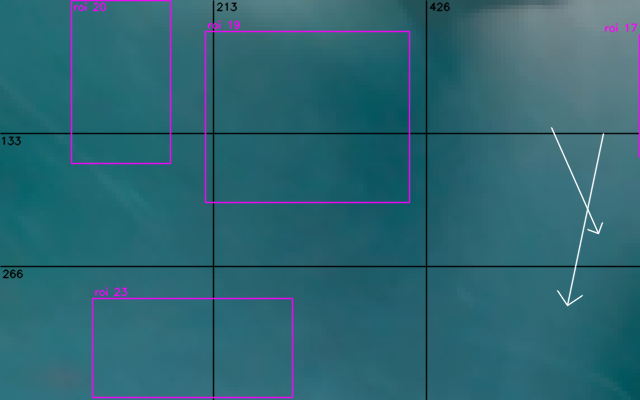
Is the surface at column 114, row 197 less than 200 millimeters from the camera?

Yep.

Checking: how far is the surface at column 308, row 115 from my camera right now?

112 millimeters.

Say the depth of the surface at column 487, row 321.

105 millimeters.

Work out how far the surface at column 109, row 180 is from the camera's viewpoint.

118 millimeters.

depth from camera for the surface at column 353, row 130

111 millimeters.

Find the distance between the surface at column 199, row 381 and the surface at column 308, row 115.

55 millimeters.

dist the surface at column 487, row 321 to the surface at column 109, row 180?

83 millimeters.

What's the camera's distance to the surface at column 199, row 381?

114 millimeters.

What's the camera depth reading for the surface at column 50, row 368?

118 millimeters.

